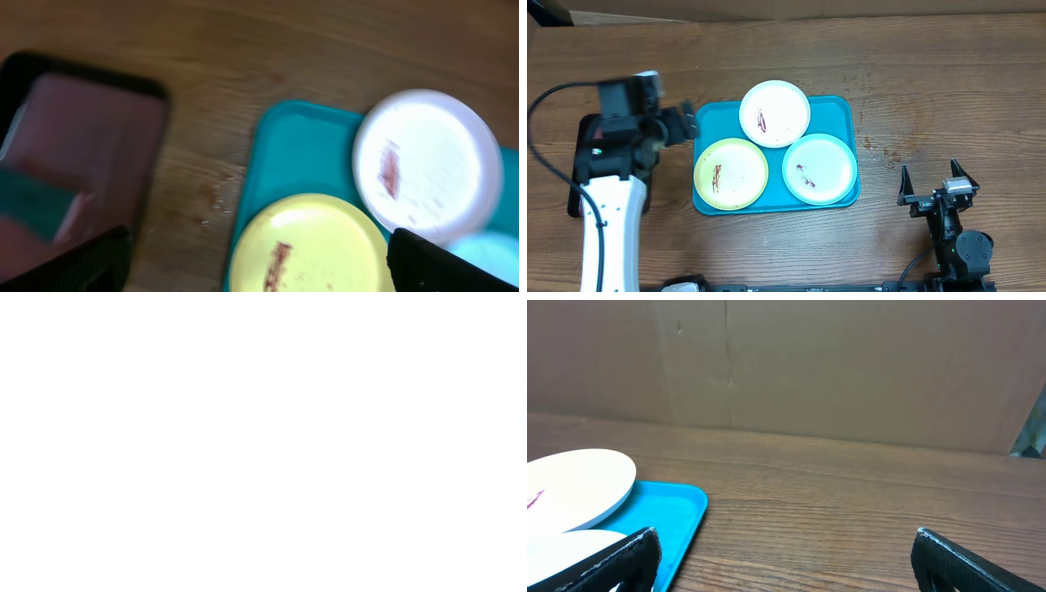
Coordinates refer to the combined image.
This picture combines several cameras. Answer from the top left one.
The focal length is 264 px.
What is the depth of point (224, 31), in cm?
35.9
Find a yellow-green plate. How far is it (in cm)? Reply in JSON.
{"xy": [312, 243], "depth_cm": 31.2}
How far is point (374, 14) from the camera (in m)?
0.387
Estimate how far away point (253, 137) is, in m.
0.335
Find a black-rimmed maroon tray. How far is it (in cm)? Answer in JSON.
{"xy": [89, 139], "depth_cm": 31.1}
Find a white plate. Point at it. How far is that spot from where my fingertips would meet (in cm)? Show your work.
Where the fingertips would meet: pixel (257, 239), depth ≈ 9.5 cm
White plate: pixel (426, 162), depth ≈ 33.5 cm
Ahead = object depth − fingertip depth = 33.5 − 9.5 = 24.0 cm
Right of the fingertips ≈ 21.3 cm
Down from the fingertips ≈ -1.4 cm
Straight-line distance = √(ahead² + right² + down²) = √(24.0² + 21.3² + (-1.4)²) = 32.1 cm
